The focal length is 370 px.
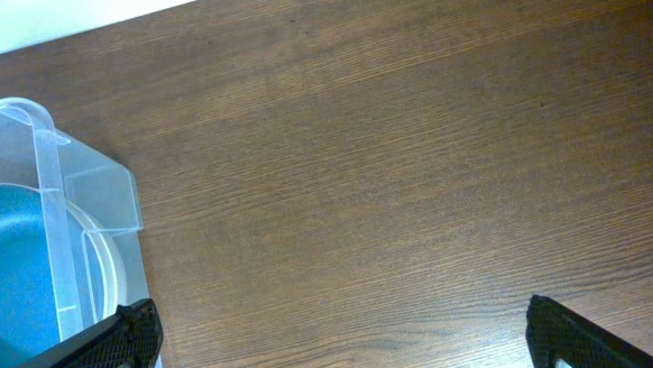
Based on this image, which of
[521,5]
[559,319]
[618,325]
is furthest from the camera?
[521,5]

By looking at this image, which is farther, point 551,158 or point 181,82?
point 181,82

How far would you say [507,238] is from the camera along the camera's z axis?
35.6 cm

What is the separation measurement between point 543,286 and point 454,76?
231mm

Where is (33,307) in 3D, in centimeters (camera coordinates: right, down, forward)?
(-27.4, 11.6, 34.3)

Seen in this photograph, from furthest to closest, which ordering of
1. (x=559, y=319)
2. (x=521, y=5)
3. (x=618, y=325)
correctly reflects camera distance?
(x=521, y=5) → (x=618, y=325) → (x=559, y=319)

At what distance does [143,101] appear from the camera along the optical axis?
1.333 ft

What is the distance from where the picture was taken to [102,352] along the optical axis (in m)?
0.076

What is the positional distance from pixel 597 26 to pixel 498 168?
0.647 feet

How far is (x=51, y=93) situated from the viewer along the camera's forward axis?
0.415 meters

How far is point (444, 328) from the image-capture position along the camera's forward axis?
0.347 metres

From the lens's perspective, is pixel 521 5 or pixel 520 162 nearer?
pixel 520 162

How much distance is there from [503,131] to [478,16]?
0.134m

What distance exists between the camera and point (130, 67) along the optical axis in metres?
0.414

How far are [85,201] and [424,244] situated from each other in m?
0.307

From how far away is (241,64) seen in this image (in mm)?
406

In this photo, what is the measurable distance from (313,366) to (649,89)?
0.447m

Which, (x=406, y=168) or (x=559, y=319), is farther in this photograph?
(x=406, y=168)

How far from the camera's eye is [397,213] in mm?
368

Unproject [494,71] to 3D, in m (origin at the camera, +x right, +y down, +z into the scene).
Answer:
(0.181, -0.121, 0.386)

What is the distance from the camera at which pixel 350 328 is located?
0.352 meters

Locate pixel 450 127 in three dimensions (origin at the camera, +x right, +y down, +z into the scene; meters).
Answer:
(0.130, -0.059, 0.379)

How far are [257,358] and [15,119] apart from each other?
0.284 meters
